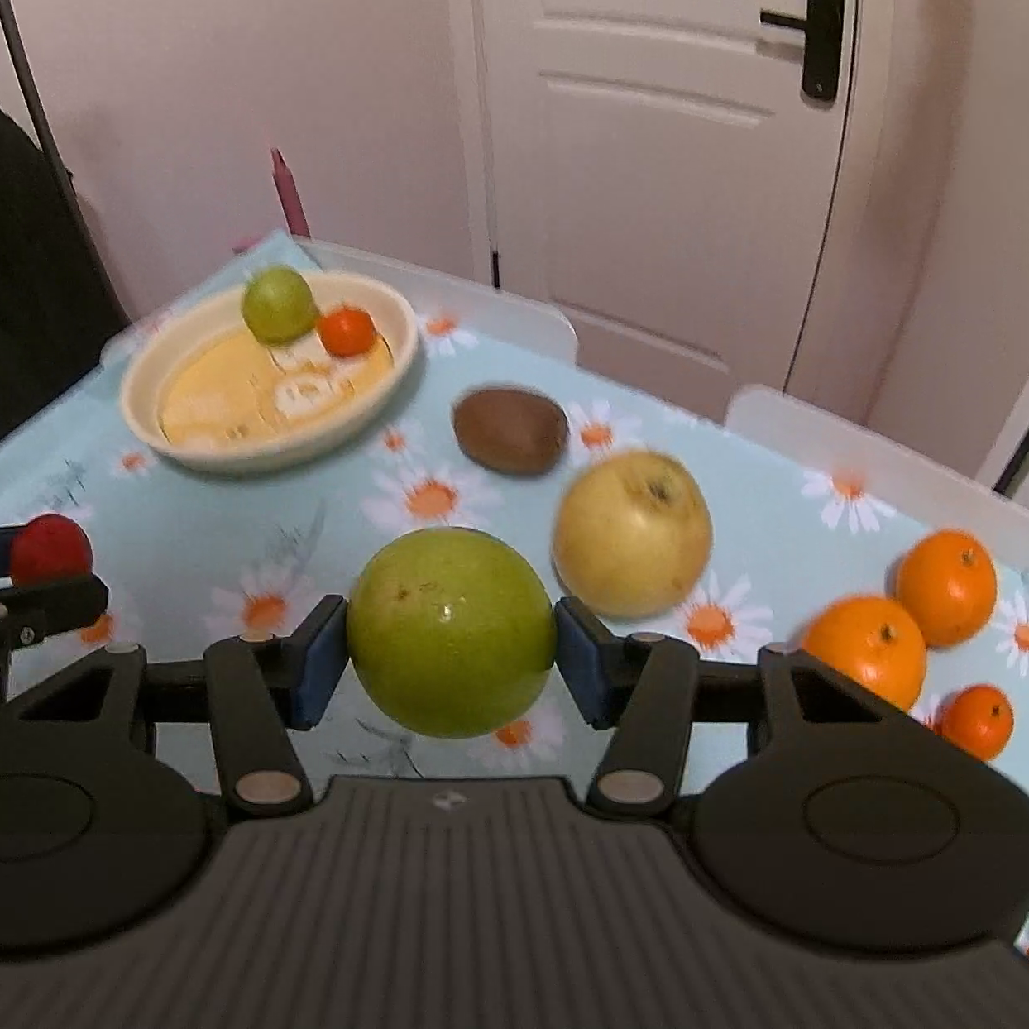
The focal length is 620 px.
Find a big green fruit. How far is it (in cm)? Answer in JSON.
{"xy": [449, 619], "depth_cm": 11.4}
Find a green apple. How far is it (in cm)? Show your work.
Pixel: (279, 310)
Opposite edges: (245, 322), (310, 289)
Apparent size = sqrt((310 - 245)^2 + (322 - 289)^2) = 73 px
True size: about 5.2 cm
Depth = focal length * true size / apparent size = 620 * 5.2 / 73 = 44.2 cm
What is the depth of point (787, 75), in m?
0.792
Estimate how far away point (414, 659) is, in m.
0.113
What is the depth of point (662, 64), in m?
0.932
